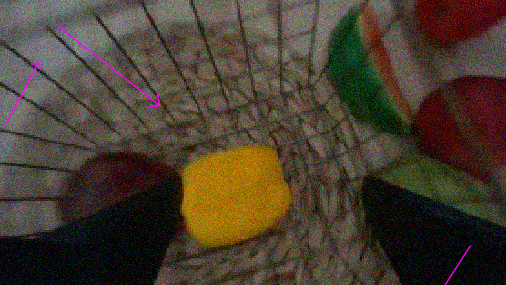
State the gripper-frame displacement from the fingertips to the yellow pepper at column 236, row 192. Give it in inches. Left by 0.9 inches / down by 1.6 inches / forward by 2.6 inches
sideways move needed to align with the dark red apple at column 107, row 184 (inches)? Left by 4.8 inches
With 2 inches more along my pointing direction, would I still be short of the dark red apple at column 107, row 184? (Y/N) Y
